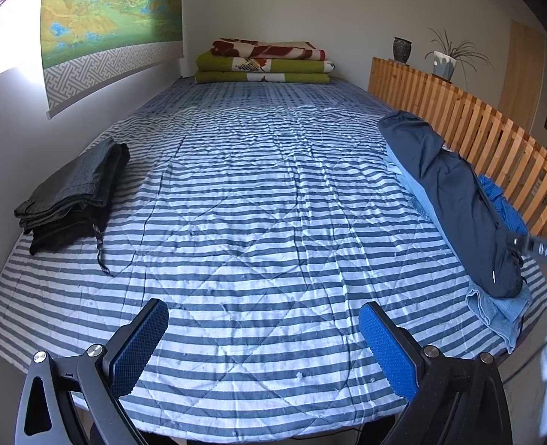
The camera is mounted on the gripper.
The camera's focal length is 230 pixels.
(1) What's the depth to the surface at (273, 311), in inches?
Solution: 12.0
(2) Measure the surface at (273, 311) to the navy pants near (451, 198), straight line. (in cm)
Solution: 42.8
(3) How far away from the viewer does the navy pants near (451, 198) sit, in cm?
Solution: 38.7
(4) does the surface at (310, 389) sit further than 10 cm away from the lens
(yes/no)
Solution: Yes.
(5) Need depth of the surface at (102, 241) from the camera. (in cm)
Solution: 37.1
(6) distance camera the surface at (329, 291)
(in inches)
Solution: 12.8
